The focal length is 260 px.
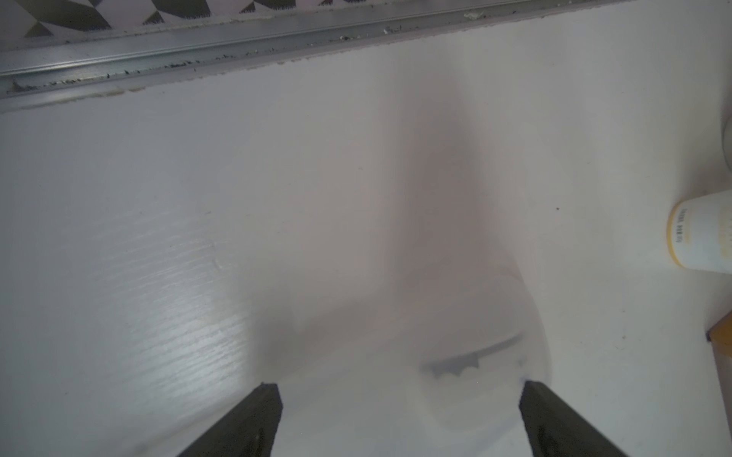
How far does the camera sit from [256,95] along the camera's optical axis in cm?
12.4

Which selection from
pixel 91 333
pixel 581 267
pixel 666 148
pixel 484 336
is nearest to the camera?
pixel 91 333

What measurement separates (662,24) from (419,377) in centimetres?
33.6

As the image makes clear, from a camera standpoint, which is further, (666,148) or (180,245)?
(666,148)

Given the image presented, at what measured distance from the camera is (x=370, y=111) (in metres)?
0.143

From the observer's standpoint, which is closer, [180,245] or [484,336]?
[180,245]

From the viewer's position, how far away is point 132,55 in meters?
0.117

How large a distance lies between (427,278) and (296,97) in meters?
0.114

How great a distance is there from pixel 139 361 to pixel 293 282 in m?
0.065

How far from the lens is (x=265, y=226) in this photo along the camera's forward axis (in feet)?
0.398

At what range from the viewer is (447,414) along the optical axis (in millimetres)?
141

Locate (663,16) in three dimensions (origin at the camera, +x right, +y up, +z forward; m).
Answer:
(0.239, 0.183, 0.220)

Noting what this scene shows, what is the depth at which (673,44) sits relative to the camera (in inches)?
8.68

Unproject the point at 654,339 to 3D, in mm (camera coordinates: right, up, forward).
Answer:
(210, -71, 199)

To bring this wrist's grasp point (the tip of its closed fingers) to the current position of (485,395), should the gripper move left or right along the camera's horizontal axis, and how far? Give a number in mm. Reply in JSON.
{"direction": "right", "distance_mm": 58}

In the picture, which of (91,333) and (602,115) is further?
(602,115)

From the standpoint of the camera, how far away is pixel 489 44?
0.170 meters

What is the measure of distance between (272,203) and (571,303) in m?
0.197

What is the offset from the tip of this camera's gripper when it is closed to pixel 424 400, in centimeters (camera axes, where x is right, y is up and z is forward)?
(2.2, -2.9, 4.2)

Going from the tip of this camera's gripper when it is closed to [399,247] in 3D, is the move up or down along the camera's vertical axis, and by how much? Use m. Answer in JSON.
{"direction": "up", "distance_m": 0.047}

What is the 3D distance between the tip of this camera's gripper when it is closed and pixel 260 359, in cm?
5.9

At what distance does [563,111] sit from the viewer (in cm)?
18.4

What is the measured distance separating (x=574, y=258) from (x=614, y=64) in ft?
0.495

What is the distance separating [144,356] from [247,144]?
95mm

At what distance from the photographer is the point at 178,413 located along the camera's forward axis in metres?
0.105

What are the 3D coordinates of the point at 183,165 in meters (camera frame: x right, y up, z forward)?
(-0.089, 0.032, 0.113)

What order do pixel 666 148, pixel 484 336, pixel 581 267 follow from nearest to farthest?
1. pixel 484 336
2. pixel 581 267
3. pixel 666 148
